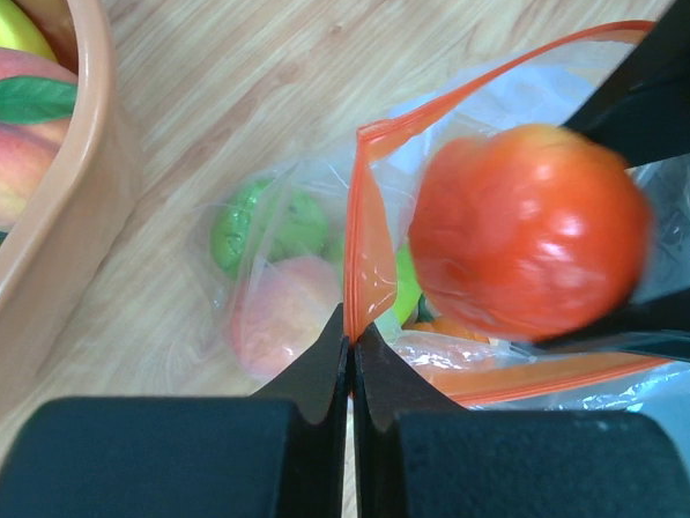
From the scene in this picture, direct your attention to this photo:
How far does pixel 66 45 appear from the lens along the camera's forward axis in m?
0.227

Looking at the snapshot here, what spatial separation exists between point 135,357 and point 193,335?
39 millimetres

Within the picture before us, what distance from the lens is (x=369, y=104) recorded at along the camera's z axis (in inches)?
13.32

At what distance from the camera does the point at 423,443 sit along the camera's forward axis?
1.23 inches

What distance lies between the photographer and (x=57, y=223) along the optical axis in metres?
0.147

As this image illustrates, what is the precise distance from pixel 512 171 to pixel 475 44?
0.278m

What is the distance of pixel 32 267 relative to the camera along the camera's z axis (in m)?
0.149

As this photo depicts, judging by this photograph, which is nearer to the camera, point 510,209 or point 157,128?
point 510,209

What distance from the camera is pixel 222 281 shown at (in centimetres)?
31.4

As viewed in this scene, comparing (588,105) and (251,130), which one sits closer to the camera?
(588,105)

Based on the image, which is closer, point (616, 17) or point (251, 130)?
point (251, 130)

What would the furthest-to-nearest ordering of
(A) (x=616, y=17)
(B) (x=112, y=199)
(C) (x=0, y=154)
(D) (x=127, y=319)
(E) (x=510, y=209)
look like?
(A) (x=616, y=17), (D) (x=127, y=319), (B) (x=112, y=199), (C) (x=0, y=154), (E) (x=510, y=209)

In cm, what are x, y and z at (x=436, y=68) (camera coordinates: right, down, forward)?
(7.2, -14.9, 35.1)

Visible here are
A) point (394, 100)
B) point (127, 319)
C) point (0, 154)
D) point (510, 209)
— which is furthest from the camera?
point (394, 100)

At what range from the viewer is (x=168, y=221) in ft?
1.007

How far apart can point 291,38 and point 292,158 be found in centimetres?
8.8

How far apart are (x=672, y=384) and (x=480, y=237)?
37.4 centimetres

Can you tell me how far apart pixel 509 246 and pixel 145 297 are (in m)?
0.253

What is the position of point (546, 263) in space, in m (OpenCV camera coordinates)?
(0.057, 0.001, 0.127)

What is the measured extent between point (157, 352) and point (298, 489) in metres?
0.293

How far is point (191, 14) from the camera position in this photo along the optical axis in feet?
1.023

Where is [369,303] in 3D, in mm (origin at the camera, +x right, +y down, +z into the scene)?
(7, 12, 126)

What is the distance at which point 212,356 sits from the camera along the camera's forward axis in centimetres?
31.2
